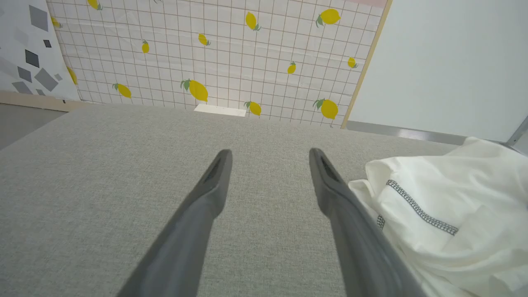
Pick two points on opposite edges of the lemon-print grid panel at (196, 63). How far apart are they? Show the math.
True size ≈ 126.5 cm
Opposite edges: (66, 63), (364, 63)
Size in the image = 364 - 66 = 298 px
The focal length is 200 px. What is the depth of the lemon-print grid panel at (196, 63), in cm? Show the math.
Distance = focal length × true size / size in the image = 200 × 126.5 / 298 = 84.9 cm
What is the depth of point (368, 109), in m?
1.111
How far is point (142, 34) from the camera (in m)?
0.781
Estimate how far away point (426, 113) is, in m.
1.109
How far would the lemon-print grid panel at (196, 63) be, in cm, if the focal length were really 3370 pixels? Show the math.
Distance = focal length × true size / size in the image = 3370 × 126.5 / 298 = 1430.6 cm
